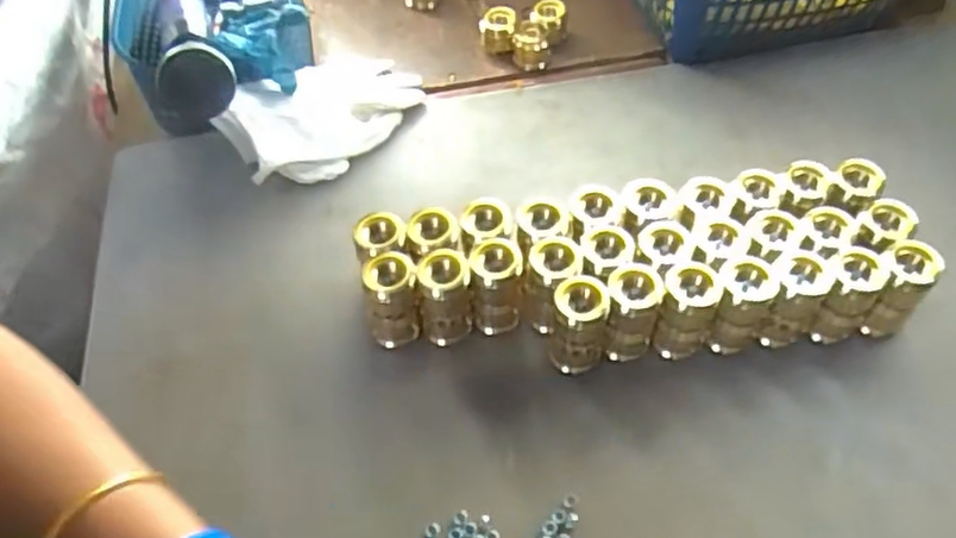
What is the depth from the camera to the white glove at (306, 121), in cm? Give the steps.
Edges: (218, 130), (420, 77)
True size across the view ≈ 16.2 cm
Size in pixels = √((420 - 218)² + (130 - 77)²) = 209 px
Focal length ≈ 760 px
Depth = focal length · true size / size in pixels = 760 · 16.2 / 209 = 58.9 cm
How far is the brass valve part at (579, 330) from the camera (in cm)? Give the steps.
Edges: (583, 275), (574, 374)
True size across the view ≈ 6.0 cm
Size in pixels = √((583 - 574)² + (374 - 275)²) = 99 px
Depth = focal length · true size / size in pixels = 760 · 6.0 / 99 = 46.1 cm
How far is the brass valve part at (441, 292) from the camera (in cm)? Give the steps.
Edges: (440, 248), (450, 345)
True size across the view ≈ 6.0 cm
Size in pixels = √((450 - 440)² + (345 - 248)²) = 98 px
Depth = focal length · true size / size in pixels = 760 · 6.0 / 98 = 46.5 cm
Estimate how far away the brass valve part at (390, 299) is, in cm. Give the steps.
Edges: (384, 252), (400, 346)
True size across the view ≈ 5.9 cm
Size in pixels = √((400 - 384)² + (346 - 252)²) = 95 px
Depth = focal length · true size / size in pixels = 760 · 5.9 / 95 = 47.2 cm
